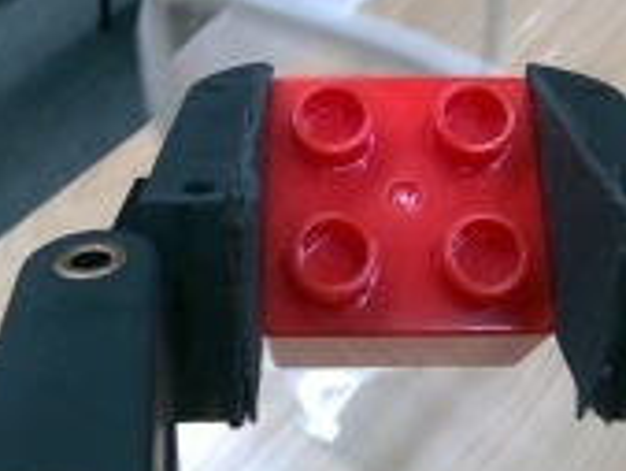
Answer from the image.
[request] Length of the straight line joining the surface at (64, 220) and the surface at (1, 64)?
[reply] 1.322m
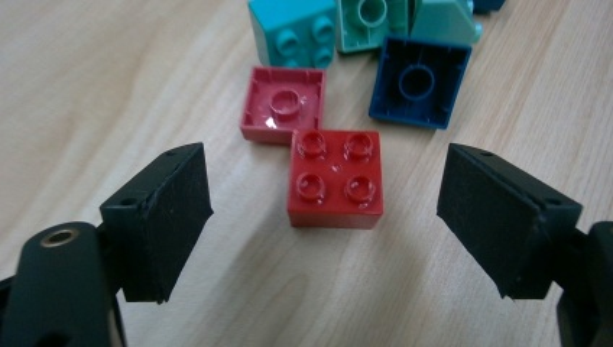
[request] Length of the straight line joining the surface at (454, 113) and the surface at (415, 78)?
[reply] 0.029m
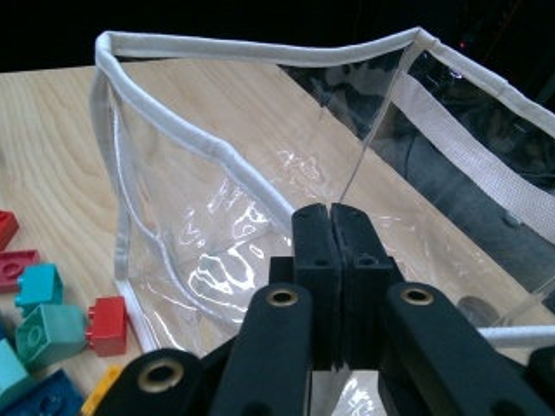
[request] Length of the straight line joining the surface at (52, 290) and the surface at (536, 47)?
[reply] 2.113m
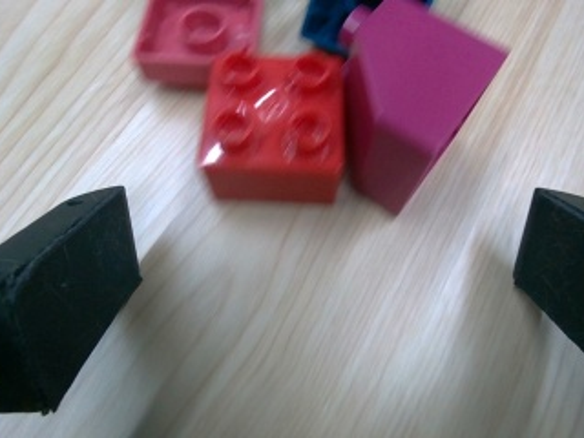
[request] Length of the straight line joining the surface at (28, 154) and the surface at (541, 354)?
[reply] 0.141m
